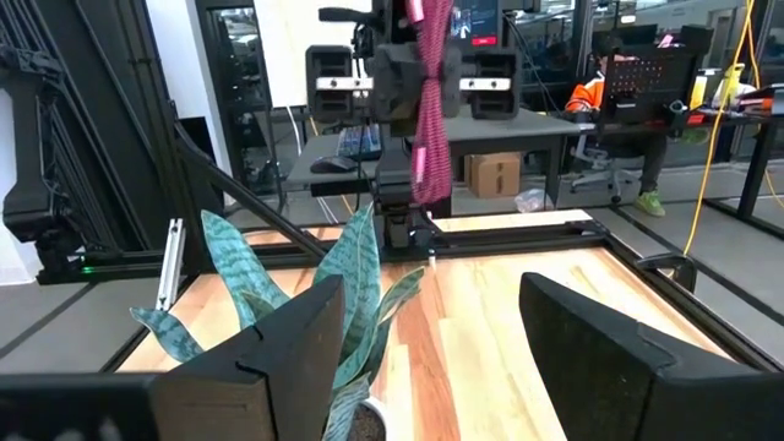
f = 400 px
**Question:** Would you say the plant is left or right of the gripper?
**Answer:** left

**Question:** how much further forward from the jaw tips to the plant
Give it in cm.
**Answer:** 14.5

